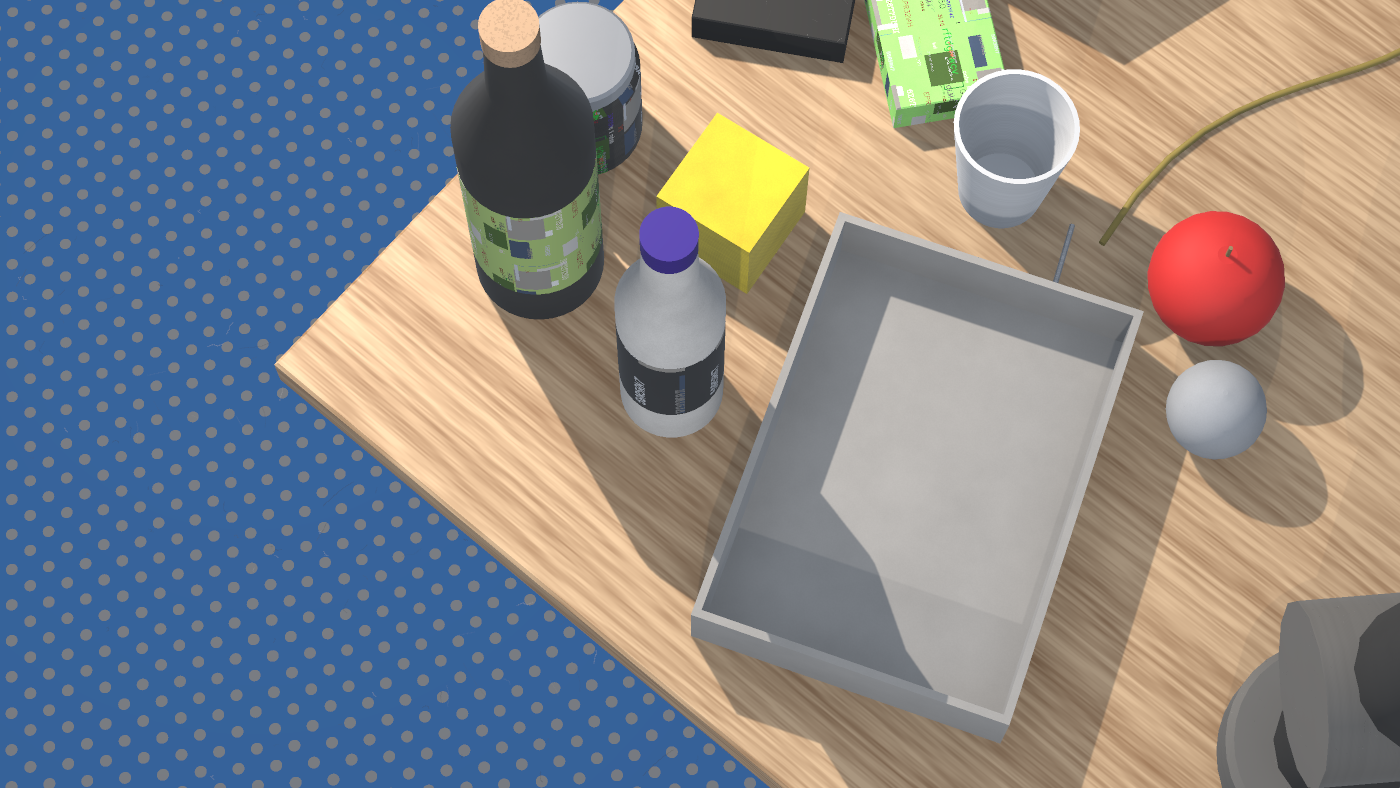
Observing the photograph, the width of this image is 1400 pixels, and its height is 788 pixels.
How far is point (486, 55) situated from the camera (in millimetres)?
1347

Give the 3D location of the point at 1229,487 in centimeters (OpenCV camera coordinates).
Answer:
(30.5, 5.4, 157.4)

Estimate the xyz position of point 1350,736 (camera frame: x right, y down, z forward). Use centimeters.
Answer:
(31.2, 16.4, 130.9)

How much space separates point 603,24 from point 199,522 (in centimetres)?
100.9

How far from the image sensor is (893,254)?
62.97 inches

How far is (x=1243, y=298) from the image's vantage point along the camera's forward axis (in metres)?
1.54

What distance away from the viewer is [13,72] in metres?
2.58

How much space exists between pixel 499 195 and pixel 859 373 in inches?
10.50

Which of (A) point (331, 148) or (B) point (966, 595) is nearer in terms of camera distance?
(B) point (966, 595)

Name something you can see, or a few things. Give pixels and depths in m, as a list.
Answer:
- ball [1216, 409]: 1.532 m
- tray [917, 477]: 1.573 m

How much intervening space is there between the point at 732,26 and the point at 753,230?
0.510 ft

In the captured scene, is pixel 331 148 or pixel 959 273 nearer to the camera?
pixel 959 273

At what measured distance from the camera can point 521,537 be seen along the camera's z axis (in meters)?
1.56

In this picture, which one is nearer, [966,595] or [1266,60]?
[966,595]

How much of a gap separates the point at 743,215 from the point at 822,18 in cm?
15.7

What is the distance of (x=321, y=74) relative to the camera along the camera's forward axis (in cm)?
258.1

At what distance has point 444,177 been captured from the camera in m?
2.55

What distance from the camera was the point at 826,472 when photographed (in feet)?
5.16
